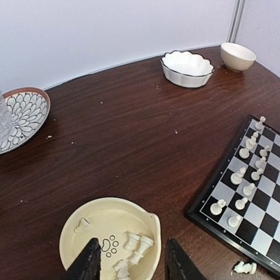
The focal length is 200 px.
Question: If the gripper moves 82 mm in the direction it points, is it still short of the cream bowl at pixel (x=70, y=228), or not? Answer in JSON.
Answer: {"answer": true}

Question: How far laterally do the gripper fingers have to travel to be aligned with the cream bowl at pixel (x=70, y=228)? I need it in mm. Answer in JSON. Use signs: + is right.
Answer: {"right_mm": -83}

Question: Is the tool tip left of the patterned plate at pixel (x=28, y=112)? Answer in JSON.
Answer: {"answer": false}

